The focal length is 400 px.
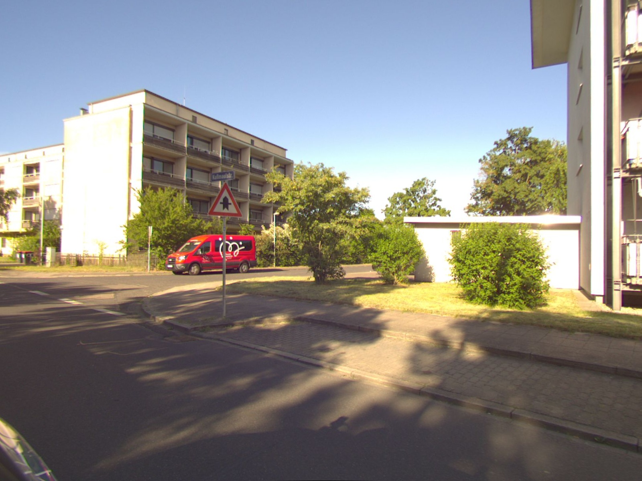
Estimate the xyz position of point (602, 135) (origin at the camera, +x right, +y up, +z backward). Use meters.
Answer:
(7.99, 2.91, -11.22)

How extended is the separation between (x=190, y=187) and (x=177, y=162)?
7.57ft

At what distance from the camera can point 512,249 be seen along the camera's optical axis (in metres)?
9.18

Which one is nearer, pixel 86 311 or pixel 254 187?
pixel 86 311

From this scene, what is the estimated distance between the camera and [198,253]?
939 inches

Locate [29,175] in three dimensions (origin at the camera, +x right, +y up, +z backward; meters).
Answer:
(-39.69, 8.66, -55.31)

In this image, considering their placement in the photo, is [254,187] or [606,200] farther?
[254,187]

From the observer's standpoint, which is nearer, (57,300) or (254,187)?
(57,300)

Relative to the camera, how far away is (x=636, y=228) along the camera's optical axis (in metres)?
11.1

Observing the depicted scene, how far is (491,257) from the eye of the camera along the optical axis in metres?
9.40

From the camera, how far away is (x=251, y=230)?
41.9 meters

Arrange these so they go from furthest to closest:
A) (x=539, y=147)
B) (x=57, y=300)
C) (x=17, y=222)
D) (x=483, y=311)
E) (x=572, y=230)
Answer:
1. (x=17, y=222)
2. (x=539, y=147)
3. (x=572, y=230)
4. (x=57, y=300)
5. (x=483, y=311)

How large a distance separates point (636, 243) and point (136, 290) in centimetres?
1623

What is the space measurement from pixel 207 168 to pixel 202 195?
292 centimetres

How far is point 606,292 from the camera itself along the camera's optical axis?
11.1 meters

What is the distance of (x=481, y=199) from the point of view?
42822 mm

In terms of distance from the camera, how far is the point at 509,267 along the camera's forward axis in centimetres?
898

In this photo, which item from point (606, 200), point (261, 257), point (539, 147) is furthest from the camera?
point (539, 147)

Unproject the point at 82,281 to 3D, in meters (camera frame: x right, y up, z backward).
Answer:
(-11.12, -1.86, -18.92)

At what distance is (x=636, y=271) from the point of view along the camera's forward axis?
9.39 meters

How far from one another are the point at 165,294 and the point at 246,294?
3407 millimetres

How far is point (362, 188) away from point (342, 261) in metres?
2.77

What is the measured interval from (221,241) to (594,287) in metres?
20.1
